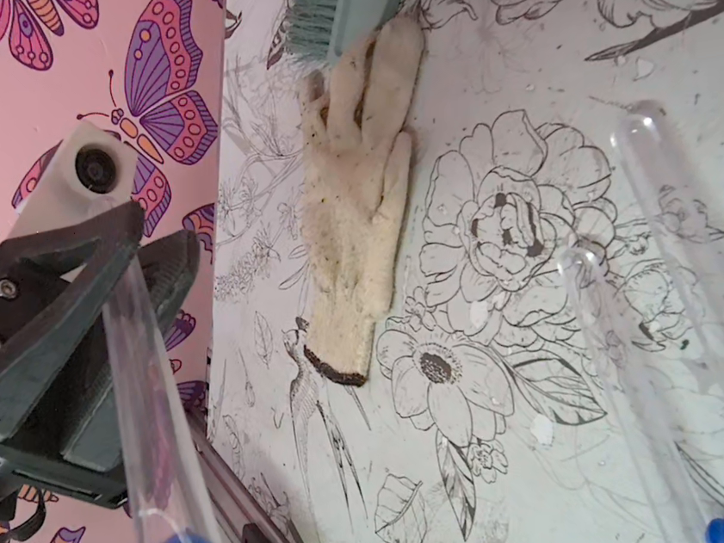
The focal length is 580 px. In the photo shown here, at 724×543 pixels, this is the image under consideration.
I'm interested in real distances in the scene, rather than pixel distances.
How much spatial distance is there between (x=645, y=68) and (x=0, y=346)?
0.250m

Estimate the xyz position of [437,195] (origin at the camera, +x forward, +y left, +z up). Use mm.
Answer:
(343, -36, 39)

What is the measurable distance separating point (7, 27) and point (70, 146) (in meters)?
0.426

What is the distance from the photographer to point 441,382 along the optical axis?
13.52 inches

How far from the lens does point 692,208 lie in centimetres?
24.4

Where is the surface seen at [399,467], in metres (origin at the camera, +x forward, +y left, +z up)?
(0.370, -0.018, -0.109)

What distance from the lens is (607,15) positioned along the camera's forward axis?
0.268m

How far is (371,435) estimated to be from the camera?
39.2 centimetres

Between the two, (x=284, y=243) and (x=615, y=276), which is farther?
(x=284, y=243)

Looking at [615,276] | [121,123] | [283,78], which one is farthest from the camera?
[121,123]

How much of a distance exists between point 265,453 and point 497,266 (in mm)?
294

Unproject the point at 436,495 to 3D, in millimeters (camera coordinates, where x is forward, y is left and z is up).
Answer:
(348, -36, -115)

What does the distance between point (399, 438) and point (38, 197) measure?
24.7 centimetres

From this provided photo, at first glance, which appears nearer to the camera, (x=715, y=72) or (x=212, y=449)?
(x=715, y=72)

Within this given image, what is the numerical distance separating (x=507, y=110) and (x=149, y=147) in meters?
0.453

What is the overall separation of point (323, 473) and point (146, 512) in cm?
35.3

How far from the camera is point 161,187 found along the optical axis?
25.52 inches

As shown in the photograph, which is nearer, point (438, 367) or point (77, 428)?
point (77, 428)

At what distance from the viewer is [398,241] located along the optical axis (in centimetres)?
36.8

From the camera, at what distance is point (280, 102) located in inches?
18.99

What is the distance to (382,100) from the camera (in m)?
0.362

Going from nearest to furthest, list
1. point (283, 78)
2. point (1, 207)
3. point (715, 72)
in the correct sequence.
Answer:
1. point (715, 72)
2. point (283, 78)
3. point (1, 207)

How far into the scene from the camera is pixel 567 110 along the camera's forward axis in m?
0.282
